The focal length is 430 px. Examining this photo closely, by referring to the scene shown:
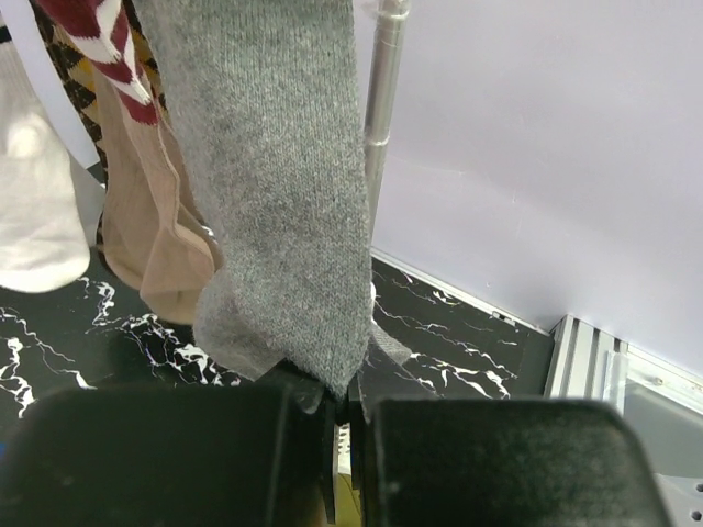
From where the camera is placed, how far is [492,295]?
26.10 inches

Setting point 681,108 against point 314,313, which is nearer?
point 314,313

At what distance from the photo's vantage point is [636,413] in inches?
20.92

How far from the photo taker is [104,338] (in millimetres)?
488

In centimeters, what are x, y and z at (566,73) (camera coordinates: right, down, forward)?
(21.3, -19.5, 42.3)

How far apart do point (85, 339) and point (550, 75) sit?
58.1cm

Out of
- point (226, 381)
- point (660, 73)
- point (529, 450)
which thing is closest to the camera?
point (529, 450)

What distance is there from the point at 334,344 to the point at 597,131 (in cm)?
46.3

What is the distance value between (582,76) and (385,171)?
0.26 meters

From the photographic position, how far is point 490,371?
538 mm

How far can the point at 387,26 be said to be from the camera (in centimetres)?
29.7

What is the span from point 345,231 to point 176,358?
456 mm

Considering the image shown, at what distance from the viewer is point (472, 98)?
0.48m

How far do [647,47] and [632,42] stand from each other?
1.4cm

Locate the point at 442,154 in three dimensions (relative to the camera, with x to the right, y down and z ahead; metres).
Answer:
(0.114, -0.145, 0.547)

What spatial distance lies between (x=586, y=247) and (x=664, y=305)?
0.12m

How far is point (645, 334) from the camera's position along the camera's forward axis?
0.58m

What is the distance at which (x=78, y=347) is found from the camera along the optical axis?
0.48m

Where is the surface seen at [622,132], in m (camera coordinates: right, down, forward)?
(0.276, -0.139, 0.434)

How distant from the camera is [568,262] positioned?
22.17 inches

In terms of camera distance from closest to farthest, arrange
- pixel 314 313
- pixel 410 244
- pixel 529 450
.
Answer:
pixel 529 450 → pixel 314 313 → pixel 410 244

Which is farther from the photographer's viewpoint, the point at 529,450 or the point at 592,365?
the point at 592,365

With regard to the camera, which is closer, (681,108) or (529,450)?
(529,450)
